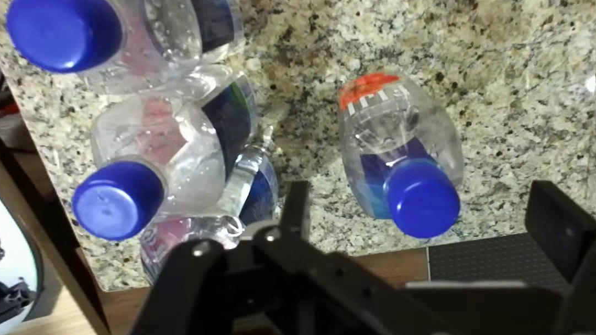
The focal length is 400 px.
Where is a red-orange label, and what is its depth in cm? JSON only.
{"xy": [364, 87], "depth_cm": 27.8}
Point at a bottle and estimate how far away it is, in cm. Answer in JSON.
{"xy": [401, 143], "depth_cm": 19.7}
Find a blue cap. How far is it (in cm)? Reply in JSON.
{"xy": [64, 24], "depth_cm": 13.4}
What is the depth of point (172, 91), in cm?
21.7
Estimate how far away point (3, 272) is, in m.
0.462
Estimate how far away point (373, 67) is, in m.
0.326
